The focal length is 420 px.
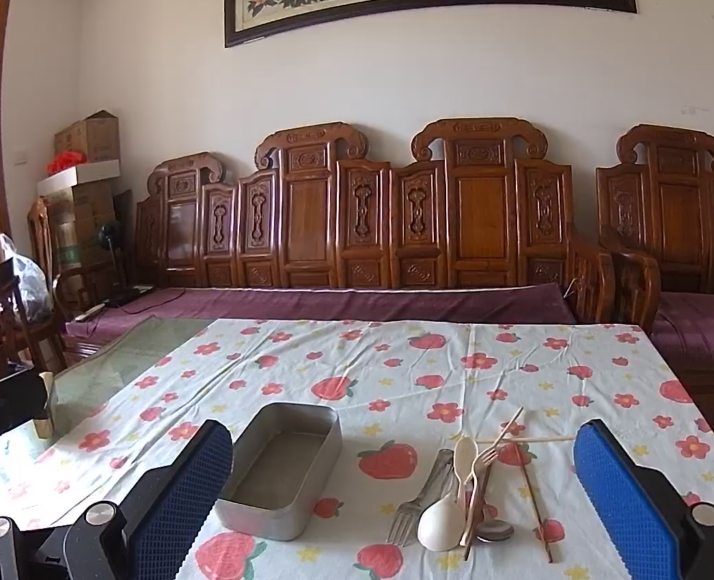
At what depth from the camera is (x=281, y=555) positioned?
392 mm

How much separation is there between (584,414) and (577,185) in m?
1.182

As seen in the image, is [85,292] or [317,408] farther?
[85,292]

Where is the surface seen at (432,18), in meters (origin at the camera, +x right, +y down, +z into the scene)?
(0.276, -1.111, 1.440)

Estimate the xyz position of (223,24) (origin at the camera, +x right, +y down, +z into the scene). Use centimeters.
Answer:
(-69.2, -130.8, 170.7)

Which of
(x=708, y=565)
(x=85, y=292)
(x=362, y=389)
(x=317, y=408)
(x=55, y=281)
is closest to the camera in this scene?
(x=708, y=565)

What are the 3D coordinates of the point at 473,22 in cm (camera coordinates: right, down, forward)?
(43.1, -108.0, 139.5)

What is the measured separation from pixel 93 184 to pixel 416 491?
2204 mm

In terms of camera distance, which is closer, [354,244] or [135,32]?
[354,244]

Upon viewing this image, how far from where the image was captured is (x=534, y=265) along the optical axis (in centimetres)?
146.5

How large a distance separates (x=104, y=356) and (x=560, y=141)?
169.8 centimetres

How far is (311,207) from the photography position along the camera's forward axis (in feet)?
5.705

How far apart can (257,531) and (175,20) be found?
93.05 inches

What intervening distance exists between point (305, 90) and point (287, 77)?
0.115 meters

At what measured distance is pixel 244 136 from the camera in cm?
183.7

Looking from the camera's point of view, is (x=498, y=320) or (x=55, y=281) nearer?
(x=498, y=320)

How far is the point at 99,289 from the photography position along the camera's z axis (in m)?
1.818

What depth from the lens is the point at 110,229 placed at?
5.903ft

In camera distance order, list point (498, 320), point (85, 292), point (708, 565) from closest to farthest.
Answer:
point (708, 565) → point (498, 320) → point (85, 292)

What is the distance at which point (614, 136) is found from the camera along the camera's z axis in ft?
4.398

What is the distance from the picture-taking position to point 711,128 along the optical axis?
116.2cm

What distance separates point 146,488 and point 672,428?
2.202 feet

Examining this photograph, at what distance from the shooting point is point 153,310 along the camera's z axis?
5.405ft
